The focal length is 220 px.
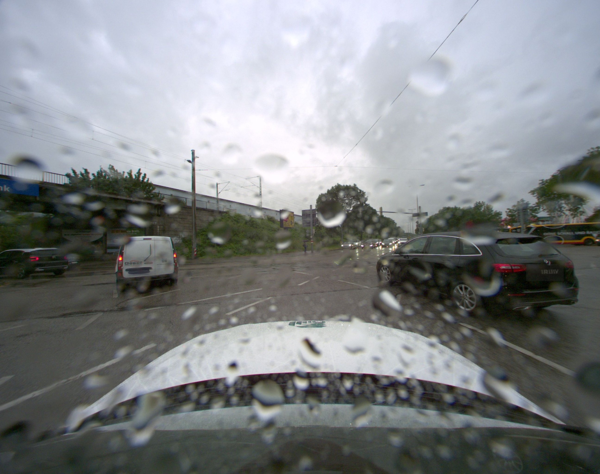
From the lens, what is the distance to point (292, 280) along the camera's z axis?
801 centimetres

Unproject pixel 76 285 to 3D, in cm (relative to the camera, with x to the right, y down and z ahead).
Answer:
(-900, 195, 888)

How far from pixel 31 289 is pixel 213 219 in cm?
2388

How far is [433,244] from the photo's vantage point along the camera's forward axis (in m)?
5.12

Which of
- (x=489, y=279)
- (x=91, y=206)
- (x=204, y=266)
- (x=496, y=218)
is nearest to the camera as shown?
(x=489, y=279)

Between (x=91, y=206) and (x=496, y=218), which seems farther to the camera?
(x=496, y=218)

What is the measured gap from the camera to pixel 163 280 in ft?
24.3

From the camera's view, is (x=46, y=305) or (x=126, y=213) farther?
(x=126, y=213)

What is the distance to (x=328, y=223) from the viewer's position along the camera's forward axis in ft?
171

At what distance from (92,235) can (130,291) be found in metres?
23.8

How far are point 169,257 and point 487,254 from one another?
8.54 m

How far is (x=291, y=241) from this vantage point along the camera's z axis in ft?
111

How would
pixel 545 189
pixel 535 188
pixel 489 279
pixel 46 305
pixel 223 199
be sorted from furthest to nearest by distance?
pixel 223 199 > pixel 535 188 > pixel 545 189 > pixel 46 305 > pixel 489 279

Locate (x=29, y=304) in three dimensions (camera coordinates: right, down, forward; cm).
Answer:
(-743, 184, 606)

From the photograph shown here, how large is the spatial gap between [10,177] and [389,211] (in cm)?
3789

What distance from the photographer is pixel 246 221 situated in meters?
33.5

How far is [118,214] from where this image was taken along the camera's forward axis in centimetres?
2534

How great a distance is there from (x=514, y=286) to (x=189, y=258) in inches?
332

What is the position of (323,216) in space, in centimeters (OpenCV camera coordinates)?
(377, -372, 4469)

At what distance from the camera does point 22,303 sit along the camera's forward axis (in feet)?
20.8

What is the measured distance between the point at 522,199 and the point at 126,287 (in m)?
59.2

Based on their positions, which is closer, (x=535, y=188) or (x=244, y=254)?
(x=244, y=254)

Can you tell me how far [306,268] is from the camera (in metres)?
11.2
